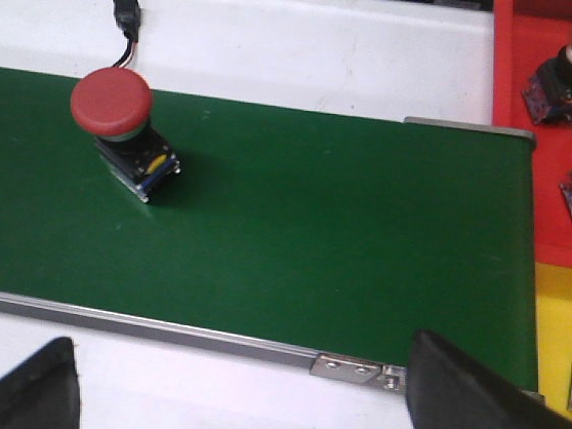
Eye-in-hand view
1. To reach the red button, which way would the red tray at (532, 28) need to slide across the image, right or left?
left
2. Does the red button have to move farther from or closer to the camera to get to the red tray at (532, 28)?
farther
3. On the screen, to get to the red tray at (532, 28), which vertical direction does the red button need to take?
up
